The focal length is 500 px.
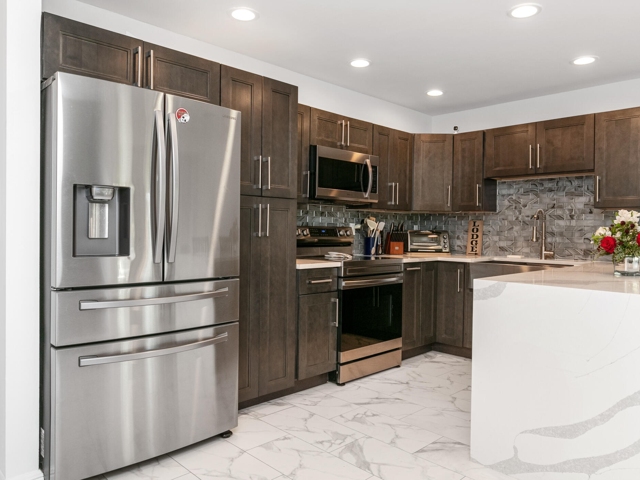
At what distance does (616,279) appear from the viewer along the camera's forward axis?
8.78ft

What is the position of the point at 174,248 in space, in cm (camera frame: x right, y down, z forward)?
(-71, 4, 247)

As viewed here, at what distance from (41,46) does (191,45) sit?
1.25m

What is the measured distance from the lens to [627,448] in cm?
205

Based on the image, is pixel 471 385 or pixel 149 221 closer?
pixel 149 221

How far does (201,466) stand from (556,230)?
3652 millimetres

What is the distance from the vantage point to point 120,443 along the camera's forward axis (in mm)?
2347

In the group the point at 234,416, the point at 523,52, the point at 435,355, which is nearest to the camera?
the point at 234,416

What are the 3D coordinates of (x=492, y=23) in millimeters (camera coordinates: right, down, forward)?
(1045, -1310, 2990)

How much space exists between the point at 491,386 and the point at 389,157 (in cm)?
268

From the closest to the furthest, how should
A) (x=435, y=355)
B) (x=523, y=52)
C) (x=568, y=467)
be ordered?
(x=568, y=467), (x=523, y=52), (x=435, y=355)

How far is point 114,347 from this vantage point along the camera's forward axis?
2318 mm

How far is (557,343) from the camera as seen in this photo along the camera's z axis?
2.26 metres

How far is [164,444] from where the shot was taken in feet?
8.18

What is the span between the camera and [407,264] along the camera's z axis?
14.3ft

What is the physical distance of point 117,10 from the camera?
9.67 ft

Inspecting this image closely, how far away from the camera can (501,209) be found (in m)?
4.93

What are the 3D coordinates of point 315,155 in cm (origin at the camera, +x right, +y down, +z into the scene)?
(-3, -66, 392)

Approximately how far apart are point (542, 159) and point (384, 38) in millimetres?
1965

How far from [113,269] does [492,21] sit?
2529mm

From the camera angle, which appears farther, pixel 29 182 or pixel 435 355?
pixel 435 355

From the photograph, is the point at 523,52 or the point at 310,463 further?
the point at 523,52

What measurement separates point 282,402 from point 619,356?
82.1 inches
